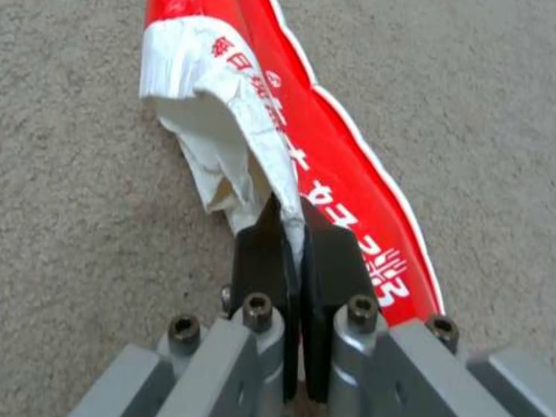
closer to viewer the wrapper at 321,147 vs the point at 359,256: point at 359,256
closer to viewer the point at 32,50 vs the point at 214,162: point at 214,162
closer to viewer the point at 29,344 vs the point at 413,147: point at 29,344
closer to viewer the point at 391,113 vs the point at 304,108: point at 304,108
